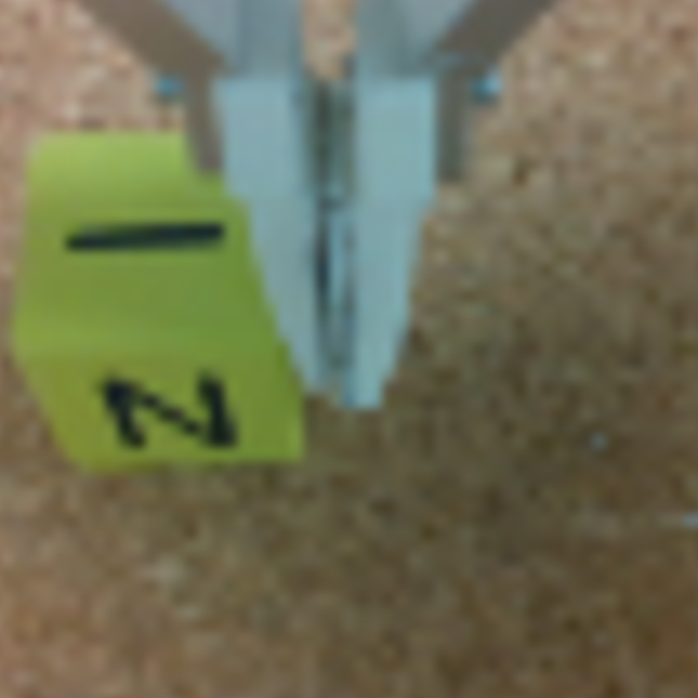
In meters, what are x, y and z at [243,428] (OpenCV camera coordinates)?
(-0.014, 0.011, 0.186)

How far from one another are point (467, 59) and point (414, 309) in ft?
0.13

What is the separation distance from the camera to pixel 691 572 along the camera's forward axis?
19.1 cm

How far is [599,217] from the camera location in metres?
0.22

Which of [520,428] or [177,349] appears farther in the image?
[520,428]

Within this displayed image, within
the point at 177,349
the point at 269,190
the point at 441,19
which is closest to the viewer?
the point at 177,349

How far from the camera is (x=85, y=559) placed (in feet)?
0.64

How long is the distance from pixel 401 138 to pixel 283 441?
48 mm

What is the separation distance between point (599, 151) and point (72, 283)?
97 mm

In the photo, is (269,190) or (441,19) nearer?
(441,19)

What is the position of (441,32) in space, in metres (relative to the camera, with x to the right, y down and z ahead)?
(0.013, -0.043, 0.188)

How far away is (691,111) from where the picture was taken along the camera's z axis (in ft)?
0.75

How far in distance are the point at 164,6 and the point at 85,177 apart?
0.081 ft

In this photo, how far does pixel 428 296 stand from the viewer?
21.3 cm

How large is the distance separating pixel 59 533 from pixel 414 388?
0.06 meters

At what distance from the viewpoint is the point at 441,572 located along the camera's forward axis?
0.631ft

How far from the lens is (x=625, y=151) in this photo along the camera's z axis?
22.5 cm

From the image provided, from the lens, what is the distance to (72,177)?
17.7cm

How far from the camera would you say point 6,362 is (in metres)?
0.21

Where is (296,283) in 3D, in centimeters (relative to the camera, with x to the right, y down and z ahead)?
(-0.9, -1.1, 22.8)

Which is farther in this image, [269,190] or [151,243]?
[269,190]

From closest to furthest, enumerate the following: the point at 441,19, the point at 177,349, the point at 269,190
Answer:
1. the point at 177,349
2. the point at 441,19
3. the point at 269,190
